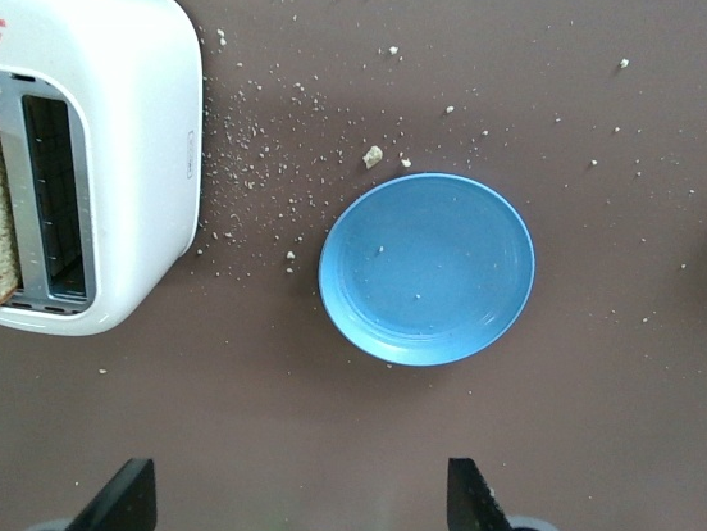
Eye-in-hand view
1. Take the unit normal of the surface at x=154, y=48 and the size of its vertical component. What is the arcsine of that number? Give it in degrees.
2 degrees
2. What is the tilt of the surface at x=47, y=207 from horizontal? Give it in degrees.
76 degrees
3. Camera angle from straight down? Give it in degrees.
25 degrees
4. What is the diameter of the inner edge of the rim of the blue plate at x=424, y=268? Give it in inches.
7.3 inches
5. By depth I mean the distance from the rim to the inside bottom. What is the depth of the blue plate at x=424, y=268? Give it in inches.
0.8 inches
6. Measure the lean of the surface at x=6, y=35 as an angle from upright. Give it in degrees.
87 degrees
